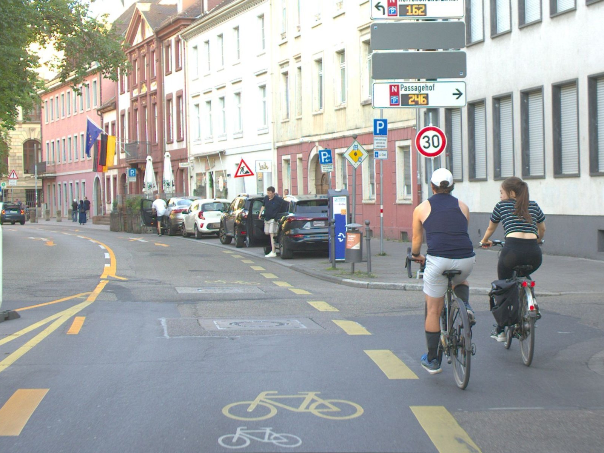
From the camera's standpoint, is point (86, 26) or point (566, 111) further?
point (86, 26)

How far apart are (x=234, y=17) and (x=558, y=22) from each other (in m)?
35.0

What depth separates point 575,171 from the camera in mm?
28020

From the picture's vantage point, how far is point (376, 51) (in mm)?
42694

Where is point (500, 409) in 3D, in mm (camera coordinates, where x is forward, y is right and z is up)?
(9307, 1432, -1312)

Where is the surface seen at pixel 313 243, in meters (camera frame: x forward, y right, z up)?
(32.41, 0.28, -0.42)

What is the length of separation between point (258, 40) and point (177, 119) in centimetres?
1671

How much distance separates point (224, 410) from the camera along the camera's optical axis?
9.33 metres

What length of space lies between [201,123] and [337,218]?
3749 centimetres

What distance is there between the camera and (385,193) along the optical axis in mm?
42729

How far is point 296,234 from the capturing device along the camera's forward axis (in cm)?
3295

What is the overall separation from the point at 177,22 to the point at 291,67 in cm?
2293

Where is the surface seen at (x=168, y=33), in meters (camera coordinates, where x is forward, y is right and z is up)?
(73.60, -7.56, 10.89)

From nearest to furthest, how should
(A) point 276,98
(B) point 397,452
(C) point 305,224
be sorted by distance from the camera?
1. (B) point 397,452
2. (C) point 305,224
3. (A) point 276,98

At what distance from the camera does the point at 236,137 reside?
205ft

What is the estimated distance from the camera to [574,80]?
27.6 meters

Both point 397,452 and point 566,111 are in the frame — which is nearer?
point 397,452

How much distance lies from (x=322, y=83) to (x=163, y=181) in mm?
19251

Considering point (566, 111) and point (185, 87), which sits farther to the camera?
point (185, 87)

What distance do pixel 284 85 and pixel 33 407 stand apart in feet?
151

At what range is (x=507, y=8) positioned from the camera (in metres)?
31.5

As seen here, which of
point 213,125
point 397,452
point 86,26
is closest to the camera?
point 397,452

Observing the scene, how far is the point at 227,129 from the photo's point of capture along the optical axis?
6390 centimetres
